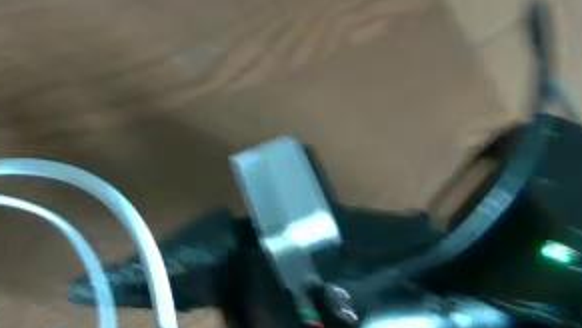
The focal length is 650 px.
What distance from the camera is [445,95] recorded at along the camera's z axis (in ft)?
2.908

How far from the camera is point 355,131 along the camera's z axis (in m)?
0.730

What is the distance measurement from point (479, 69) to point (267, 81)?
43.2cm

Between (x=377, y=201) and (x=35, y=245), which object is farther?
(x=377, y=201)

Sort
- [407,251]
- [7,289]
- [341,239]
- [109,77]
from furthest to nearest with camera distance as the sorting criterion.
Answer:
[109,77] > [7,289] > [407,251] > [341,239]

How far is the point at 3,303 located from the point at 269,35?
0.401 metres

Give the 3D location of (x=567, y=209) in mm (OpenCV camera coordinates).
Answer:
(96, 16, 254)

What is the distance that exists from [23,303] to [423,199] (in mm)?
482

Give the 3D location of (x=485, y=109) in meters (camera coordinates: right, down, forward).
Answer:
(0.256, -0.075, 0.943)

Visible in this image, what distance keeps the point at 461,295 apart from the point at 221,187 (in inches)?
12.27

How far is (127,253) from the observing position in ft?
1.563

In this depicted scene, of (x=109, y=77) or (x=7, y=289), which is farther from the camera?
(x=109, y=77)

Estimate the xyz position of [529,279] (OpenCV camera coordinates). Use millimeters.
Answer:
(87, 43, 265)

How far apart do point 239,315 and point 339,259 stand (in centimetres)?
9.9

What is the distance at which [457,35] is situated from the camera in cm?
97.3

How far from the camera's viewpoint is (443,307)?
0.292 meters

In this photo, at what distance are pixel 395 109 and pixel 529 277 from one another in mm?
544

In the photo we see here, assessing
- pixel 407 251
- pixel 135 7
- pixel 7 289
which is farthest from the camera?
pixel 135 7

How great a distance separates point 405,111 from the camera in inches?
31.80

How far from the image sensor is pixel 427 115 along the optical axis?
84.0 centimetres

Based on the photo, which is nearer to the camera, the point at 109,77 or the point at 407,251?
the point at 407,251

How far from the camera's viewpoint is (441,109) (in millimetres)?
866

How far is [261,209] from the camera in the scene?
22.1 centimetres
